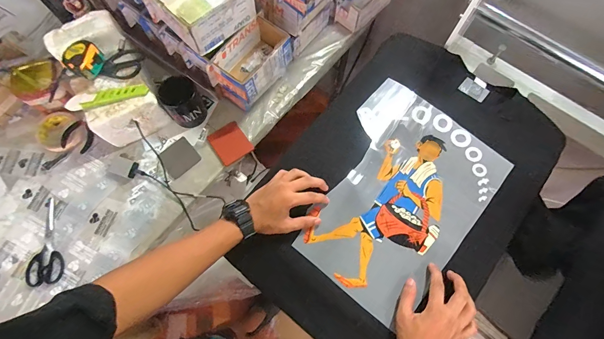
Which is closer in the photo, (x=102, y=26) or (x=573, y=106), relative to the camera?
(x=102, y=26)

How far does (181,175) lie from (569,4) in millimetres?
971

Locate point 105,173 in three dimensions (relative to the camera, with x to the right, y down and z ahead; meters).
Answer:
(-0.457, 0.009, 0.715)

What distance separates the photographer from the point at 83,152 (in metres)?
0.73

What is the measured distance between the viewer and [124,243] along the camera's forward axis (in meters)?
0.66

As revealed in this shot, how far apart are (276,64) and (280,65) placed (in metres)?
0.02

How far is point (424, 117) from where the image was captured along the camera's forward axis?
604 millimetres

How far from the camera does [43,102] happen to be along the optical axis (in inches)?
27.81

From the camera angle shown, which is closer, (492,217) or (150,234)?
(492,217)

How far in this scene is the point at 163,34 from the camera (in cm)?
65.4

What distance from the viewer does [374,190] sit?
1.833 ft

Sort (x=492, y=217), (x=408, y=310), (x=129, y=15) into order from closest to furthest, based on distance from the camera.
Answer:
(x=408, y=310) < (x=492, y=217) < (x=129, y=15)

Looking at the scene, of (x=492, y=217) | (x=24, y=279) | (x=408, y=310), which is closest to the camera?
(x=408, y=310)

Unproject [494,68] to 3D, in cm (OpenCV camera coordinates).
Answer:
(48.9, -25.7, 78.1)

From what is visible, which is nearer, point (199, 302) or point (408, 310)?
point (408, 310)

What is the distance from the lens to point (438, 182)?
558 millimetres

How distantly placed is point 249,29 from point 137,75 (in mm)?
262

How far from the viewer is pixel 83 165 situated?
28.11 inches

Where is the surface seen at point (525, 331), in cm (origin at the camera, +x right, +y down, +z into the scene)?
(41.1, 29.8, 56.6)

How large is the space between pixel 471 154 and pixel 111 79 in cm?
76.1

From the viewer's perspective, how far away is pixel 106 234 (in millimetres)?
661

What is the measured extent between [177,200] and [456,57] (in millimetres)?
693

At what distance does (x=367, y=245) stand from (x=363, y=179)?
0.392ft
